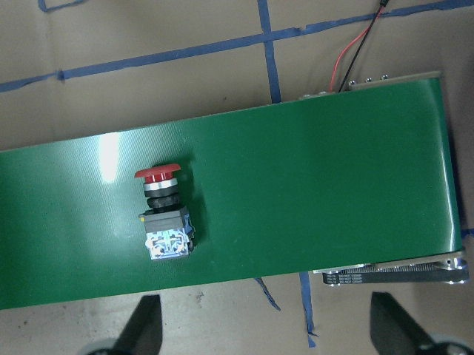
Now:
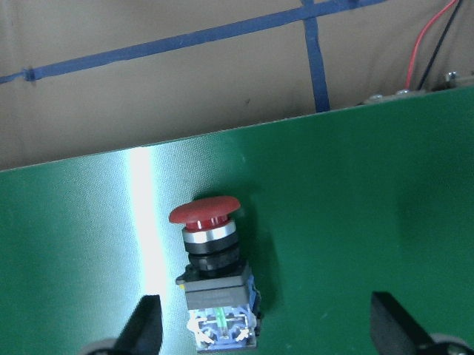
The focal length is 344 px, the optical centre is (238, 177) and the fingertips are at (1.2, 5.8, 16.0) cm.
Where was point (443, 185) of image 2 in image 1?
[343, 153]
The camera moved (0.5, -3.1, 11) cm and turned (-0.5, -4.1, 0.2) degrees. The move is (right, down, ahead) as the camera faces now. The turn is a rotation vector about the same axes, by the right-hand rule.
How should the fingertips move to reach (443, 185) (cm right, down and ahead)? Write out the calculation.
Match in image 1: (343, 153)
Lens distortion: small
With the camera's turn undone = (343, 153) rotated by (0.5, 4.1, -0.2) degrees = (371, 149)
Disparity in x = 371 − 443 = -72 px
Pixels from centre = 371 − 238 = 133 px
Depth = (focal length × move right − pixels from centre × move ahead) ÷ disparity = (344 × 0.5 − 133 × 11) ÷ (-72) = (172 − 1463) ÷ (-72) = -1291 ÷ (-72) = 17.9 cm
Right of the camera = (x − centre x) × depth ÷ focal length = (443 − 238) × 17.9 ÷ 344 = 10.7 cm
Down from the camera = (y − centre y) × depth ÷ focal length = (185 − 177) × 17.9 ÷ 344 = 0.4 cm
Offset = (right, down, depth) − fingertips = (10.7, 0.4, 17.9) − (1.2, 5.8, 16.0) = (9.5, -5.4, 1.9) cm
Between the fingers? no
